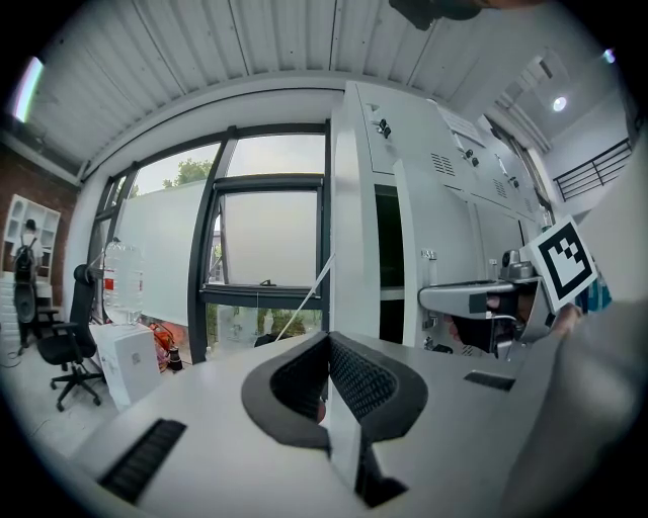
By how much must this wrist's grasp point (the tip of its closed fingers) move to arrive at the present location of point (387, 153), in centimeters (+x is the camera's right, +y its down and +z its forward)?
(13.2, -28.9, 17.7)

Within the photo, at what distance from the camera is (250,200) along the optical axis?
1081mm

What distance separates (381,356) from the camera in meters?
0.070

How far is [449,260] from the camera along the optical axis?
20.2 centimetres

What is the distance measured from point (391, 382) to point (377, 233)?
233mm

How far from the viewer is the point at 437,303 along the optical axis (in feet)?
0.460

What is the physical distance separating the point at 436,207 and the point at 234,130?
1764 millimetres

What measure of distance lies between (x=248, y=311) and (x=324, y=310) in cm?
57.0

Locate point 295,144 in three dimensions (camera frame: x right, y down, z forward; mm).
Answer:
(-262, -1028, 1170)

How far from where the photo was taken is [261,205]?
42.61 inches

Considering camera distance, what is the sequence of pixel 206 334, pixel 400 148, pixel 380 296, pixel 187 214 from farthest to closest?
pixel 187 214, pixel 206 334, pixel 400 148, pixel 380 296

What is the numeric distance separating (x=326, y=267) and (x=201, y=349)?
3.554 ft

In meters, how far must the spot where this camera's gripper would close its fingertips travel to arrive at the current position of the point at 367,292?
0.142

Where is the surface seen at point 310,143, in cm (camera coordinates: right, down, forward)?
(-12.6, -103.5, 117.4)

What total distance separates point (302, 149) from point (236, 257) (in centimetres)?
106.4

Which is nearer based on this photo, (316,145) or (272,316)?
(272,316)

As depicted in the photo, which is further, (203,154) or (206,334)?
(203,154)

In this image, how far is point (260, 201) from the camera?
108.4 centimetres

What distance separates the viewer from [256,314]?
1011mm

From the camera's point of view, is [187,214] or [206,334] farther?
[187,214]

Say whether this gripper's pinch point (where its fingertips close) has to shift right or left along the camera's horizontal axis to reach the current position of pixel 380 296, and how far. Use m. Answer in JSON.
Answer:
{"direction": "right", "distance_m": 0.083}

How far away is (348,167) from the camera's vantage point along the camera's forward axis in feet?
1.197

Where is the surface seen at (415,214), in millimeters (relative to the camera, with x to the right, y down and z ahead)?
(127, -61, 191)

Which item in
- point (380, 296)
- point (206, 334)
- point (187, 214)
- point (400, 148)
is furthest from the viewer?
point (187, 214)

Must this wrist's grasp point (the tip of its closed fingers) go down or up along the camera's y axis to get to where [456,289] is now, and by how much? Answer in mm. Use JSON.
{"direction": "up", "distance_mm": 23}

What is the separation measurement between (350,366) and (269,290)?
922 mm

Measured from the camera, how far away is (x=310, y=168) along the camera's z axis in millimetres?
1129
